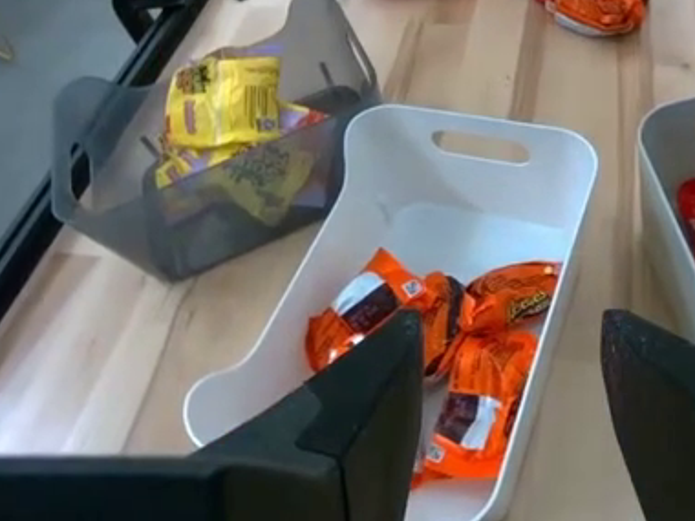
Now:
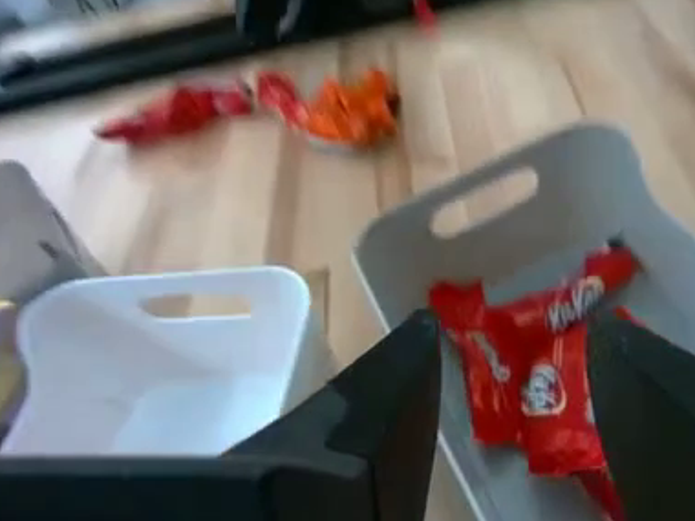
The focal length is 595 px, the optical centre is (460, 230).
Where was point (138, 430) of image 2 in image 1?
[398, 236]
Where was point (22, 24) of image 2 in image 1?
out of view
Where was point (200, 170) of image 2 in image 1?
[450, 25]
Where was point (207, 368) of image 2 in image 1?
[461, 201]
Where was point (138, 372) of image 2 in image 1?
[406, 190]
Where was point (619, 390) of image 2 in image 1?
on the gripper
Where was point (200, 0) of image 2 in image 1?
out of view
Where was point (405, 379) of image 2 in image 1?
on the gripper
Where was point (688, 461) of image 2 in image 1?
on the gripper
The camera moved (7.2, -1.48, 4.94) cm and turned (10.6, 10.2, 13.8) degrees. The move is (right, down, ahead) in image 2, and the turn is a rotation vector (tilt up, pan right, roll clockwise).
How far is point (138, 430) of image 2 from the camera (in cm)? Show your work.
Same point in image 1: (398, 236)
Lens distortion: small
Corrected for the turn = (398, 236) rotated by (-10.6, -10.2, -13.8) degrees = (303, 378)
Parallax in x = 303 − 138 = 165 px
Pixels from centre = 303 − 460 = -157 px
Depth = (focal length × move right − pixels from centre × move ahead) / parallax = (595 × 7.2 − (-157) × 4.94) / 165 = (4284 − (-775.58)) / 165 = 5059.58 / 165 = 30.7 cm
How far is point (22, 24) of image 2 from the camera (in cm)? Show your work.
Same point in image 1: out of view, so can't triangulate
Estimated depth ≈ 301.9 cm
